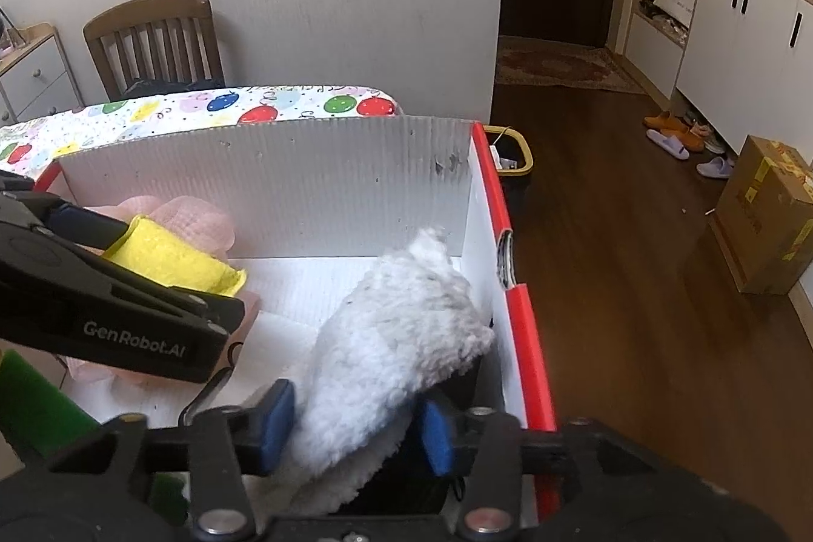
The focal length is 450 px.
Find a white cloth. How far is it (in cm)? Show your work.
Location: (397, 333)
Endpoints: (315, 339), (408, 423)
Apparent span = sqrt((408 - 315)**2 + (423 - 339)**2) = 125 px
Actual span ~ 3.8 cm
Depth = focal length * actual span / apparent span = 450 * 3.8 / 125 = 13.7 cm
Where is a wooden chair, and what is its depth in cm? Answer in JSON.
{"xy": [152, 40], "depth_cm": 104.5}
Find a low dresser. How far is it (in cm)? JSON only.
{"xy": [28, 76], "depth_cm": 91.2}
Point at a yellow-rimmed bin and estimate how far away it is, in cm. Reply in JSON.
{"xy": [512, 158], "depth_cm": 119.1}
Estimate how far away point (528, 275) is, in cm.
123.2
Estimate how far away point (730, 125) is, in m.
1.360
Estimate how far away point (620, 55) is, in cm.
220.1
